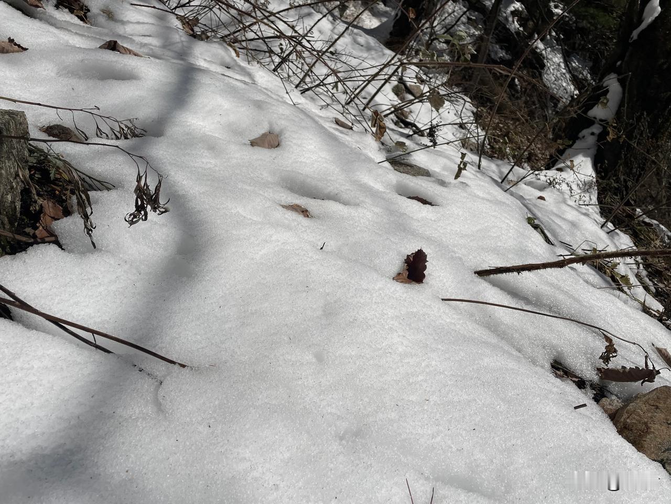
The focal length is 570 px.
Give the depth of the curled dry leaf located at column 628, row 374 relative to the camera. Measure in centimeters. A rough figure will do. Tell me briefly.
Roughly 91 centimeters.
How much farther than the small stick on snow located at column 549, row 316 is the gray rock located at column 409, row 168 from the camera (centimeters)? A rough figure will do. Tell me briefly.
by 47 centimeters
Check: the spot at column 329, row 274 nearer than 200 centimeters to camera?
Yes
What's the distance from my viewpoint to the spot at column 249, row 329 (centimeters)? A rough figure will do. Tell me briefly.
Estimated at 76 centimeters.
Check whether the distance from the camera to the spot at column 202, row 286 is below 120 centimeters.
Yes
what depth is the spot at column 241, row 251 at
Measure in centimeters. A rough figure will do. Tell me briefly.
Its depth is about 86 centimeters.
